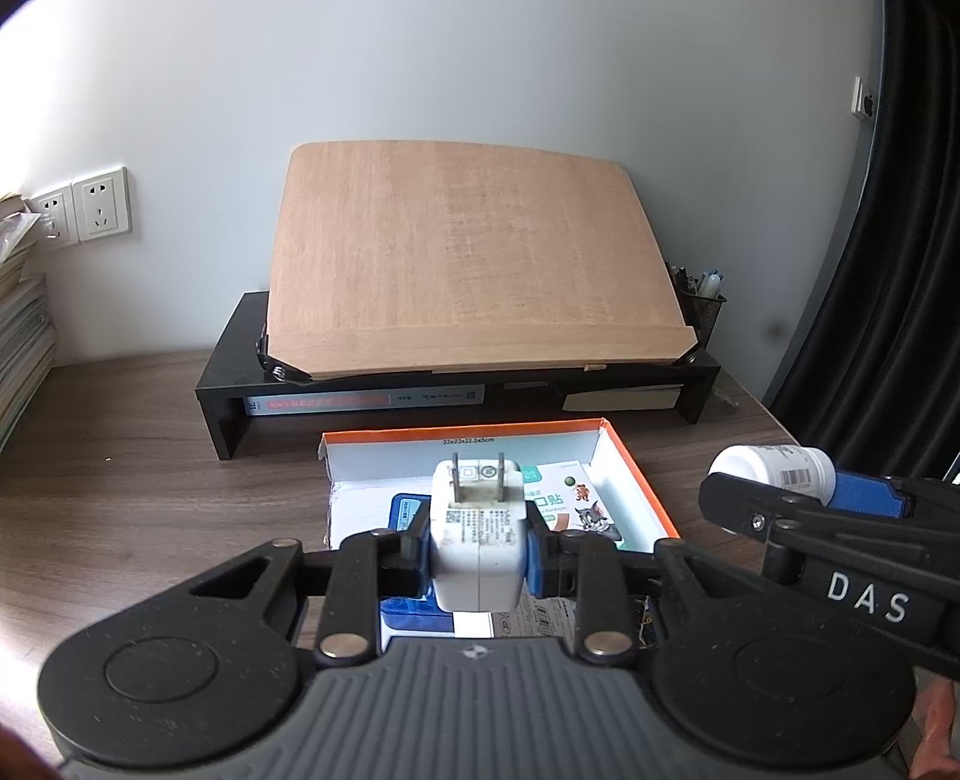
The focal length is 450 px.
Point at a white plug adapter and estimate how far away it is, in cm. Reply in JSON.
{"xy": [477, 534], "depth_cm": 11.4}
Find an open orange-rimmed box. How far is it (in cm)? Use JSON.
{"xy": [636, 474], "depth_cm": 30.9}
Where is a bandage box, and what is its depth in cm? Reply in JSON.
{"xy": [576, 501], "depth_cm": 30.1}
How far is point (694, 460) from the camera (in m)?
0.400
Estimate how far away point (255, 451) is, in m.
0.352
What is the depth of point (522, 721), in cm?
4.5
